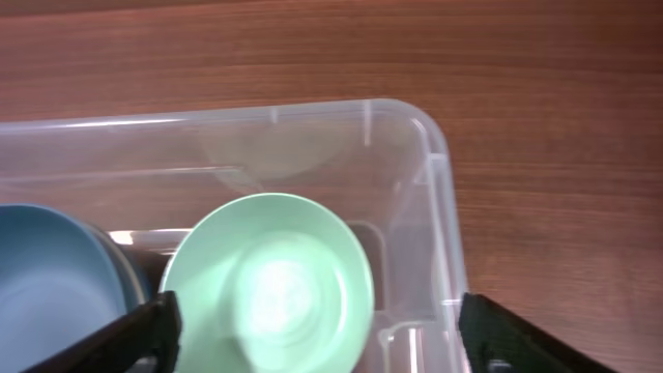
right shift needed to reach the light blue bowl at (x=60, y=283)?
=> no
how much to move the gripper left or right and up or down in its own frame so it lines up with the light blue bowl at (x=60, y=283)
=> 0.189 metres left, then 0.088 metres down
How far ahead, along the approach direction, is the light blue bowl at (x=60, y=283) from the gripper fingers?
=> 0.110 metres
